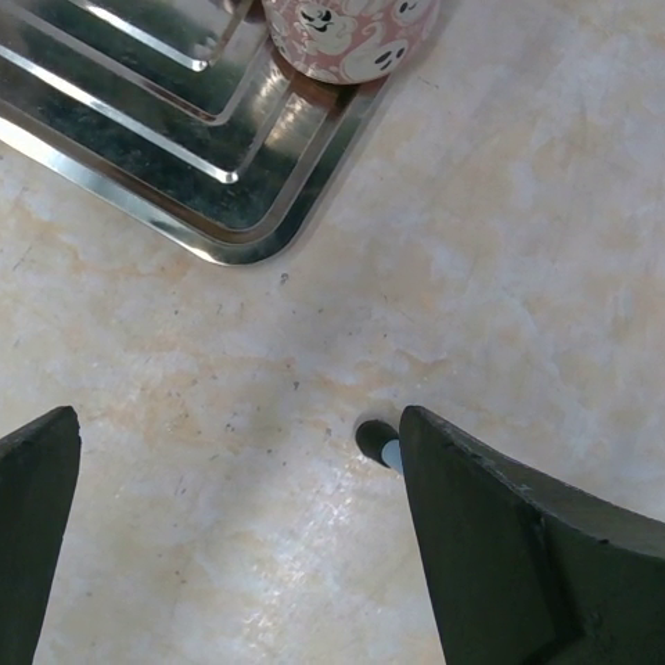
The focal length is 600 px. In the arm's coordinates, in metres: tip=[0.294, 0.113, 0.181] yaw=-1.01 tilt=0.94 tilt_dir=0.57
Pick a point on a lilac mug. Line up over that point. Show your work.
Lilac mug: pixel (347, 40)
Spot straight below the gripper: (250, 397)
Error right in the image ~ 0.043 m
Error up in the image ~ 0.157 m
Image right, in the arm's axes = (cos(yaw), sin(yaw)) = (cos(-1.01), sin(-1.01)) = (0.532, -0.847)
Image up, in the arm's axes = (-sin(yaw), cos(yaw)) = (0.847, 0.532)
Move = error right * image right + error up * image up = 0.043 * (0.532, -0.847) + 0.157 * (0.847, 0.532) = (0.156, 0.047) m
Goal = tip + move = (0.294, 0.113) + (0.156, 0.047) = (0.450, 0.160) m
Length of the move = sqrt(0.156**2 + 0.047**2) = 0.163 m
Lined up already (within 0.02 m)? 0.163 >= 0.02, so no
